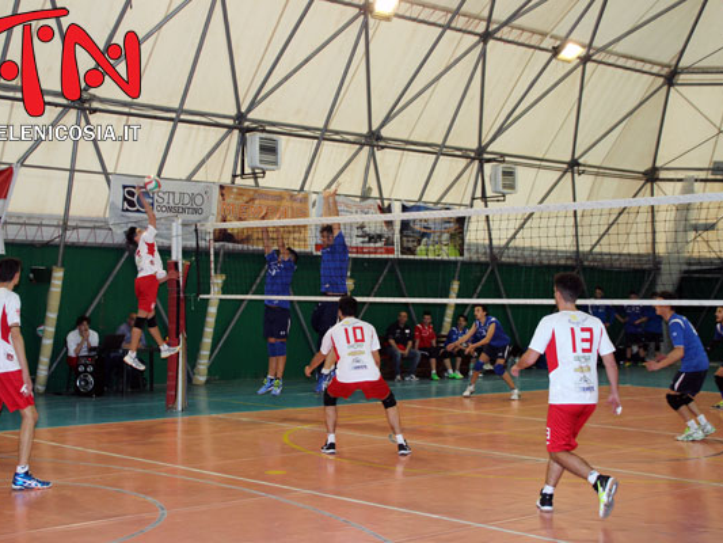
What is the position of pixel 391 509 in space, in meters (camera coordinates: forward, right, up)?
(7.01, 0.23, -1.82)

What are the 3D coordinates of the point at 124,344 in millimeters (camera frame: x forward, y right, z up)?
(17180, -4449, -1360)

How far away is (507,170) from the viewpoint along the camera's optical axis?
893 inches

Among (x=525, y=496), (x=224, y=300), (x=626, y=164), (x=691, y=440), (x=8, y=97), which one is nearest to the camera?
(x=525, y=496)

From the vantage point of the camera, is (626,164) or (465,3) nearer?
(465,3)

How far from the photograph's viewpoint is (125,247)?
60.0 ft

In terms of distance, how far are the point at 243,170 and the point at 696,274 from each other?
1488 cm

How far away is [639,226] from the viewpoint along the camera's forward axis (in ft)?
88.3

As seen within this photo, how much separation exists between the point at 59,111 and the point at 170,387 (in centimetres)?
625

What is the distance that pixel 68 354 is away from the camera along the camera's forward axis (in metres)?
16.9

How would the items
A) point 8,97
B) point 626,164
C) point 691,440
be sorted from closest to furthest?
1. point 691,440
2. point 8,97
3. point 626,164

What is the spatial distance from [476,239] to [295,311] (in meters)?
5.76

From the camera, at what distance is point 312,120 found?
66.9ft

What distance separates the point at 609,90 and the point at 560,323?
741 inches

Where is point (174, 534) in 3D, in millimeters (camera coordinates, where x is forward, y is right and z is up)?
(6201, -1266, -1775)

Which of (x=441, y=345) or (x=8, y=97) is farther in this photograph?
(x=441, y=345)

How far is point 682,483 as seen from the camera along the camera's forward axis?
323 inches

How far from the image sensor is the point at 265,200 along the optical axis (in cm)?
1947

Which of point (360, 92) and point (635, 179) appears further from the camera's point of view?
point (635, 179)

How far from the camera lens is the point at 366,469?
29.1 ft

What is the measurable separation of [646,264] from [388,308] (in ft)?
30.0

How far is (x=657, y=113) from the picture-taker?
25.9m

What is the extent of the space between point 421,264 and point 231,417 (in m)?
10.9
